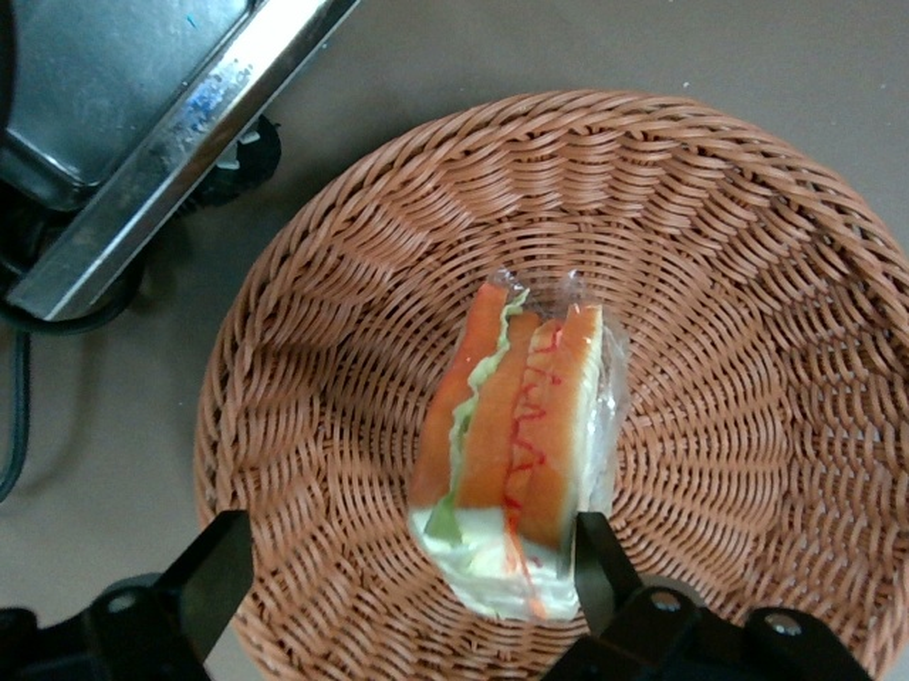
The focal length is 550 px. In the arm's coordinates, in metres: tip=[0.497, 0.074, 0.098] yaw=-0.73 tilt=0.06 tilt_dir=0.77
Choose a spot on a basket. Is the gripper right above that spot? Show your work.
Basket: pixel (328, 327)
Where the gripper would land: (417, 524)
Error right in the image ≈ -0.042 m
Error up in the image ≈ 0.054 m
Image right, in the arm's axes = (cos(yaw), sin(yaw)) = (cos(-0.73), sin(-0.73)) = (0.745, -0.667)
Image up, in the arm's axes = (-sin(yaw), cos(yaw)) = (0.667, 0.745)
Move = error right × image right + error up × image up = -0.042 × (0.745, -0.667) + 0.054 × (0.667, 0.745) = (0.005, 0.068) m
New position = tip + move = (0.497, 0.074) + (0.005, 0.068) = (0.502, 0.142) m
Length of the move = √(0.005² + 0.068²) = 0.068 m
Lined up (within 0.02 m)? 0.068 ≥ 0.02, so no
